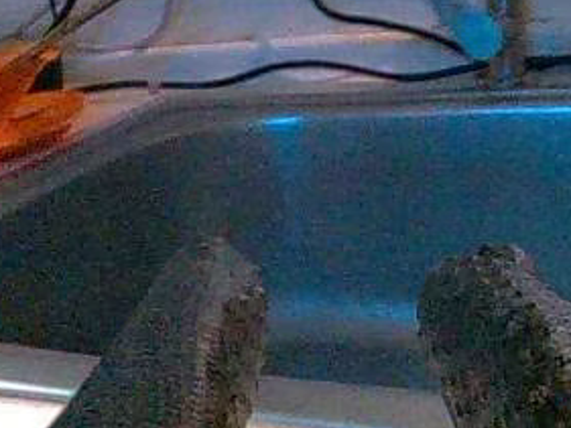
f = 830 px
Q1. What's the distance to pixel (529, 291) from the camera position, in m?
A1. About 0.08 m.

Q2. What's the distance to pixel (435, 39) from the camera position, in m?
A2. About 0.57 m.

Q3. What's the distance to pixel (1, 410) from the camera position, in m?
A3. About 0.22 m.

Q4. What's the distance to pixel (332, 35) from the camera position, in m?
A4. About 0.61 m.

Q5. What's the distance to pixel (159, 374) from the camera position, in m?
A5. About 0.07 m.

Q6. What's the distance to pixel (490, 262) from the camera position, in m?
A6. About 0.09 m.

